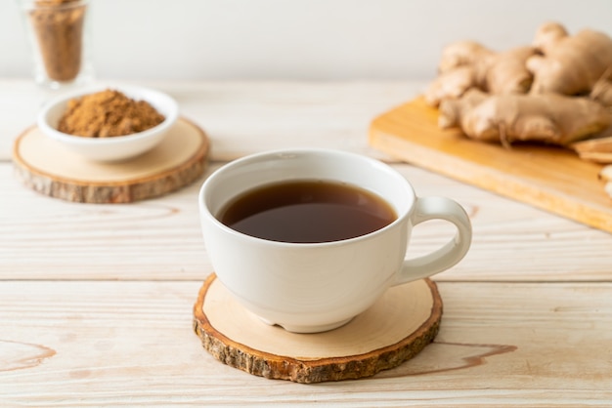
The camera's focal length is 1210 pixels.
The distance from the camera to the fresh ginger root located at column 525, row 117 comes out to 0.733 m.
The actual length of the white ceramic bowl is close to 0.080 m.
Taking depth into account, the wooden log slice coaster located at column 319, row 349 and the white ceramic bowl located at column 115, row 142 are 0.217 m apart.
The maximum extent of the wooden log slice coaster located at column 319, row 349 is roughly 0.109 m.
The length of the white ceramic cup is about 0.118 m.
